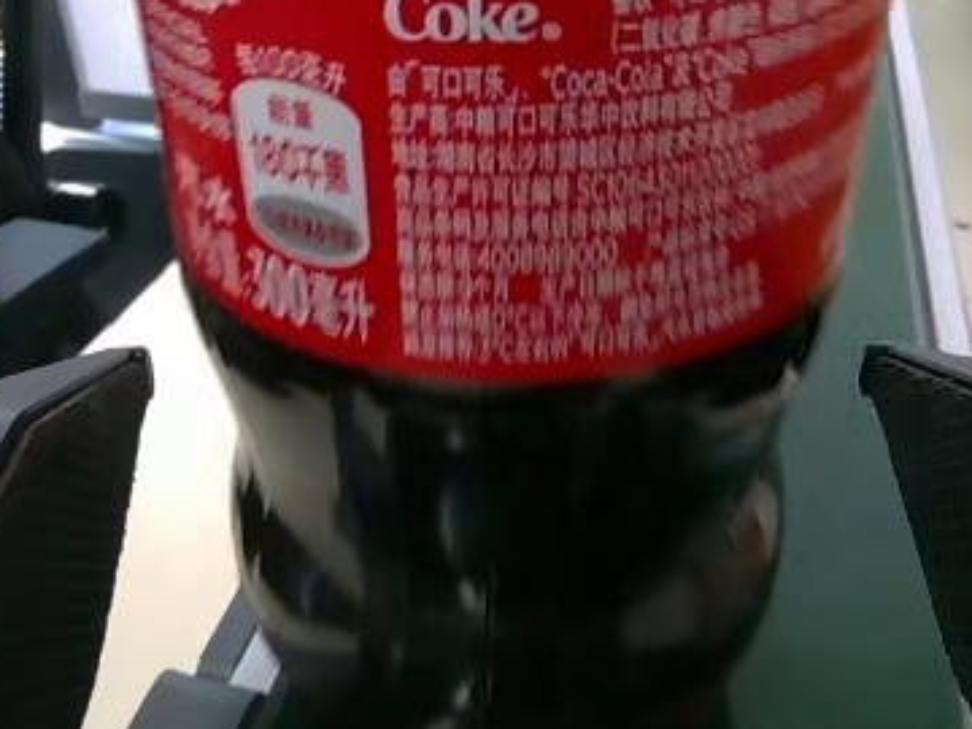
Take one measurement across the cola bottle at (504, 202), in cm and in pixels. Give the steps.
True size ≈ 5.4 cm
Endpoints: (171, 202), (849, 202)
Apparent size = 849 - 171 = 678 px
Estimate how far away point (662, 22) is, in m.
0.065
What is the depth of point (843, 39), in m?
0.073
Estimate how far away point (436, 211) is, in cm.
7.1
